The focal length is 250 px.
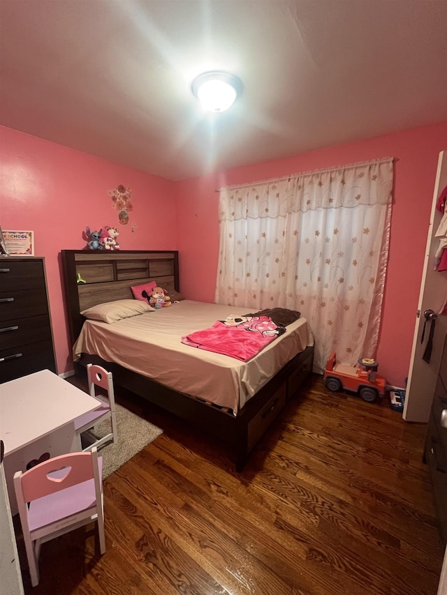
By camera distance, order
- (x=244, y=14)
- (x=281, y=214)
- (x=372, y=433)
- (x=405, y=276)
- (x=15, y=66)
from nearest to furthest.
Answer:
(x=244, y=14)
(x=15, y=66)
(x=372, y=433)
(x=405, y=276)
(x=281, y=214)

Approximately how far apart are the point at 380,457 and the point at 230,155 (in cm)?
316

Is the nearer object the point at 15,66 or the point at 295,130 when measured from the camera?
the point at 15,66

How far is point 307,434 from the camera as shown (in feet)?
6.66

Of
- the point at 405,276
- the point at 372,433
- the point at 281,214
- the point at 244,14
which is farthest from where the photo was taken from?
the point at 281,214

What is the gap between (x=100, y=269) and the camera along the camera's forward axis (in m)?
3.00

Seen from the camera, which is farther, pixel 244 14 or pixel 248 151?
pixel 248 151

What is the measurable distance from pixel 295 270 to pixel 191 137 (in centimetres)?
177

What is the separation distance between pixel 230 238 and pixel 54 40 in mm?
2351

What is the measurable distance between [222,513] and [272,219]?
279 centimetres

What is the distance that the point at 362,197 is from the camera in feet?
8.15

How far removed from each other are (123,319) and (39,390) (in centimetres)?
126

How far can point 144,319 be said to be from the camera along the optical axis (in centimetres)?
279

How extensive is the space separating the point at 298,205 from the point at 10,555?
309 cm

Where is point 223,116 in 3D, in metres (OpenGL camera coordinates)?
(0.00, 1.48, -2.03)

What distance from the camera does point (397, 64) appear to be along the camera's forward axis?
1484 mm

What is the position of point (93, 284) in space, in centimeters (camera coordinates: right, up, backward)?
(-153, 15, -294)

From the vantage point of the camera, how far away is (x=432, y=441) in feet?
4.96

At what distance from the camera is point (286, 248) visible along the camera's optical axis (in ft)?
9.69

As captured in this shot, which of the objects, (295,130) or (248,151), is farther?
(248,151)

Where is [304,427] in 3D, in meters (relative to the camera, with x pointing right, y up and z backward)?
(0.68, -1.10, -2.11)

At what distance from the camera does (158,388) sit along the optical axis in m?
2.06

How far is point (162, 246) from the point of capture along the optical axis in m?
3.84
